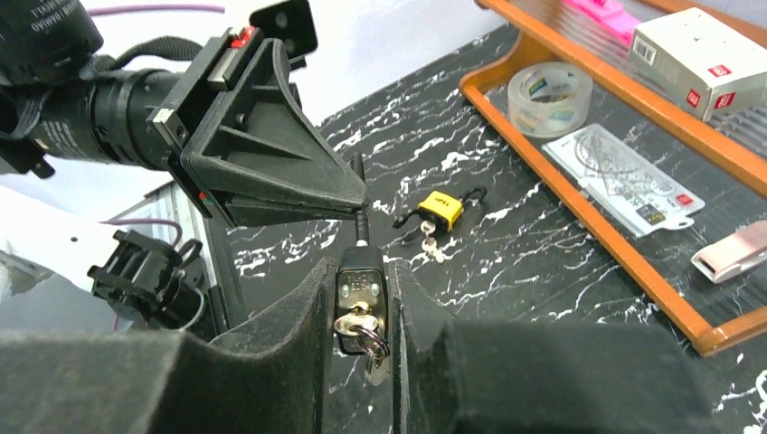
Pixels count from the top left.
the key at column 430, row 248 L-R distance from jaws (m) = 0.069 right
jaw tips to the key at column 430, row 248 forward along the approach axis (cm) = 21.1
